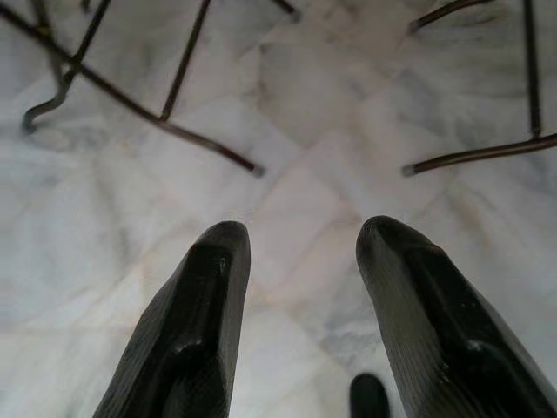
depth at the pale marble floor at pixel (287, 112) (m) = 0.873
measured depth of the spot at pixel (371, 138) (m) = 0.839
distance from camera to the spot at pixel (306, 270) (m) = 0.750
est. distance the spot at pixel (306, 270) to the pale marble floor at pixel (287, 112) (m) = 0.388
depth to the spot at pixel (251, 103) (m) = 0.888
depth order the spot at pixel (408, 37) vs the spot at pixel (303, 282) - farther = spot at pixel (408, 37)
